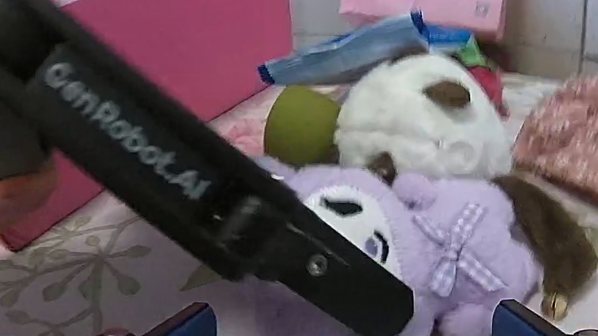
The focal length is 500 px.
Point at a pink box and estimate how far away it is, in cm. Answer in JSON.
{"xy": [195, 21], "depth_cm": 30.2}
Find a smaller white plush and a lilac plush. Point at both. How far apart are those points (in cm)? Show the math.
Smaller white plush: pixel (422, 112), depth ≈ 20.2 cm
Lilac plush: pixel (441, 236), depth ≈ 16.4 cm
Offset in the image plane ≈ 4.8 cm
Depth offset = 20.2 - 16.4 = 3.8 cm
Distance = √(offset in the image plane² + depth offset²) = √(4.8² + 3.8²) = 6.1 cm
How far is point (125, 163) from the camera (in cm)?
7.9
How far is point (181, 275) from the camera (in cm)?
20.8
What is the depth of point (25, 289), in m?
0.20
